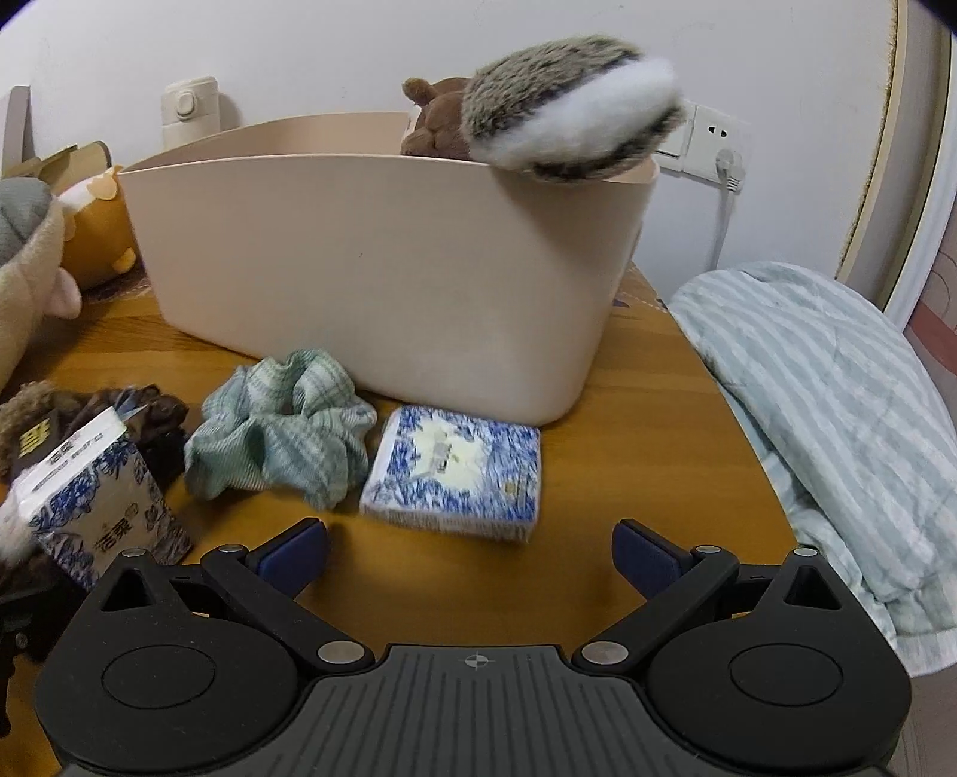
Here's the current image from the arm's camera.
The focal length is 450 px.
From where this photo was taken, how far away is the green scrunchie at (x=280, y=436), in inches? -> 5.3 inches
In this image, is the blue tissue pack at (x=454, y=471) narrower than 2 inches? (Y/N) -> N
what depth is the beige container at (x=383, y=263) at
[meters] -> 0.154 meters
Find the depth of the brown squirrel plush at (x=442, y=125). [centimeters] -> 13.8 centimeters
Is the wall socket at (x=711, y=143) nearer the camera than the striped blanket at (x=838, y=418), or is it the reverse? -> the striped blanket
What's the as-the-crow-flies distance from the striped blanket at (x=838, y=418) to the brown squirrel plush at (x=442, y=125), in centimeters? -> 31.2 centimeters
